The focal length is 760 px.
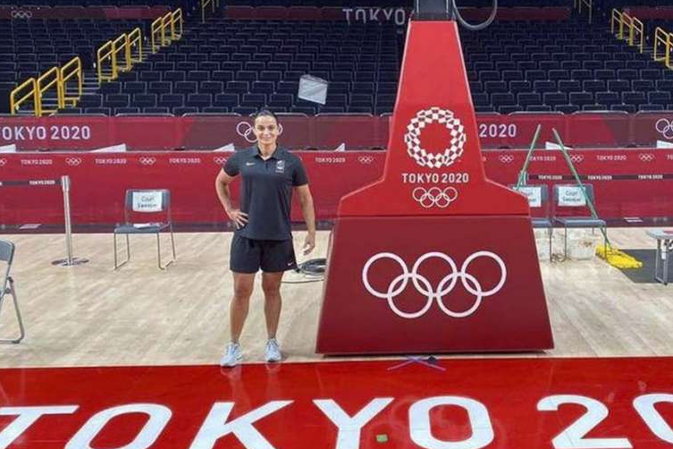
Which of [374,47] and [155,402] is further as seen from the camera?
[374,47]

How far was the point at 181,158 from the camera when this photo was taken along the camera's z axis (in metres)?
11.9

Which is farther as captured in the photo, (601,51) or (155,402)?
(601,51)

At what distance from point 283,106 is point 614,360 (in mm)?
13048

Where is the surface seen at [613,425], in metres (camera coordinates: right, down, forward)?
(1.69, 1.23, 4.62)

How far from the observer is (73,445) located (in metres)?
4.45

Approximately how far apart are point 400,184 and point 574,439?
2222 mm

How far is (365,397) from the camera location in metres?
5.09

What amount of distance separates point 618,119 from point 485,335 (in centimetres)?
1033

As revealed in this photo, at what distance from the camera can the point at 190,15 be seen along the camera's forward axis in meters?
27.7

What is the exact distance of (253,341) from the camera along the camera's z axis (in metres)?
6.37

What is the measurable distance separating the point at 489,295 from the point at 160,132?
1075 cm

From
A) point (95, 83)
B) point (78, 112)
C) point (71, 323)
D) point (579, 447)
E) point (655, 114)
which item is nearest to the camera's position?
point (579, 447)

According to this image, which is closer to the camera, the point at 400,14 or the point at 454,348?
the point at 454,348

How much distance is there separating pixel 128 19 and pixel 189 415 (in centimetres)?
2398

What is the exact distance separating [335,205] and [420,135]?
21.5 ft

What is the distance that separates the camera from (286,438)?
4494mm

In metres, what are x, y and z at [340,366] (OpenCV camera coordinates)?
(0.03, 1.07, 5.69)

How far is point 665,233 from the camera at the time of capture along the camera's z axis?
780cm

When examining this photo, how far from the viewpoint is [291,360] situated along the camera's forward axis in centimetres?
586

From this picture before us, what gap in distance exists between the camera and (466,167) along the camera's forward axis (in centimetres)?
572

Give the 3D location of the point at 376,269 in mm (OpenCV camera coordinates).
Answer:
(307, 344, 5760)

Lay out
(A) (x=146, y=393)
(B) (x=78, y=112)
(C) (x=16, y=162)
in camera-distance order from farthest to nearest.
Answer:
(B) (x=78, y=112) > (C) (x=16, y=162) > (A) (x=146, y=393)
